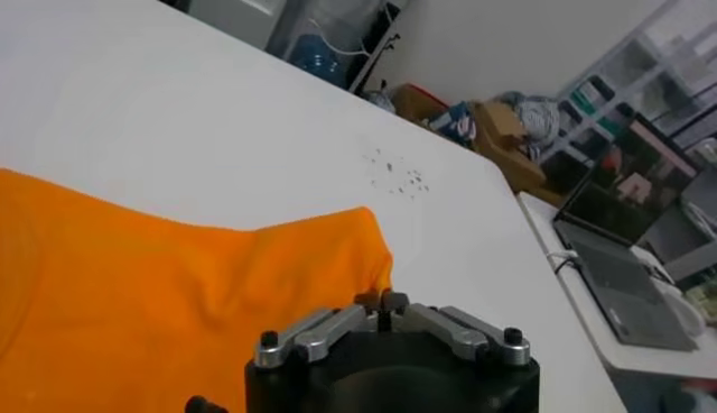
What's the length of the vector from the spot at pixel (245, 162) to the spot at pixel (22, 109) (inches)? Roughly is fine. The straight-line distance between the spot at pixel (245, 162) and the spot at pixel (22, 109) is 7 inches.
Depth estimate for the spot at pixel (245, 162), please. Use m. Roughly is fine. In camera coordinates, the spot at pixel (245, 162) has a depth of 0.38 meters.
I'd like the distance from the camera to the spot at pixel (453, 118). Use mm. From where the picture was taken, the spot at pixel (453, 118) is about 2002 millimeters away.
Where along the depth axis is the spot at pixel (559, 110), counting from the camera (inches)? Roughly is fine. The z-distance from the camera to the spot at pixel (559, 110) is 87 inches.
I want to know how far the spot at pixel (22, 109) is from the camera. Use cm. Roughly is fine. From where the picture was taken, the spot at pixel (22, 109) is about 28 centimeters away.
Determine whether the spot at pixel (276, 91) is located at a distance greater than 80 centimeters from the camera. no
